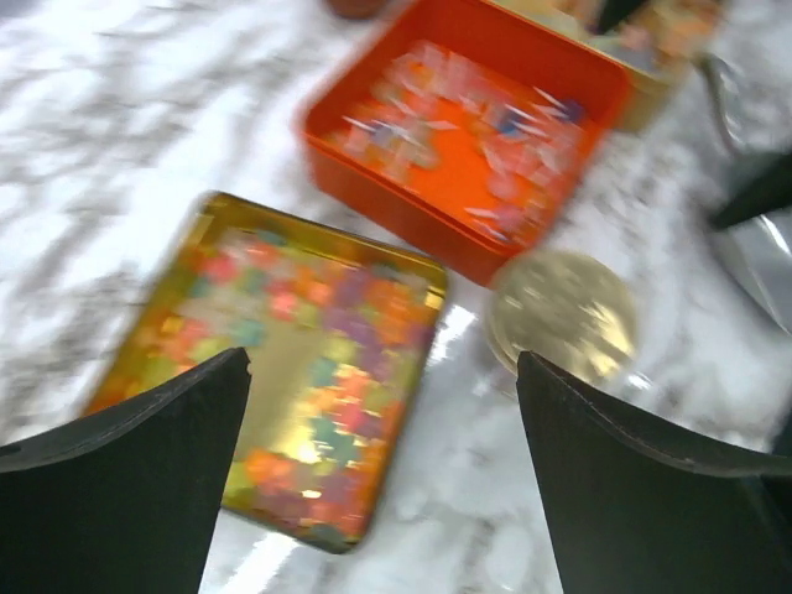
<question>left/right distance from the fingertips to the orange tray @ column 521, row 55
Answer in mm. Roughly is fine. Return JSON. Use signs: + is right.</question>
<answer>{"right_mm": 105}</answer>
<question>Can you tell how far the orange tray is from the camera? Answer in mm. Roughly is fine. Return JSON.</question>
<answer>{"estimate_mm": 388}</answer>
